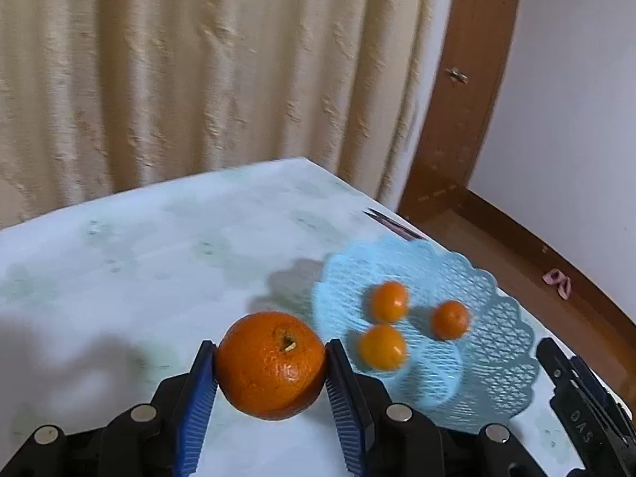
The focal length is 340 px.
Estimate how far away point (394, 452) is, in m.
0.067
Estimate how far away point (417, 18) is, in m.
0.706
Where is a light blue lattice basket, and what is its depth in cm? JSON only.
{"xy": [470, 382], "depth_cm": 25.3}
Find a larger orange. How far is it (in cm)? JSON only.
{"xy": [269, 360], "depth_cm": 10.2}
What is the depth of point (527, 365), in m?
0.218
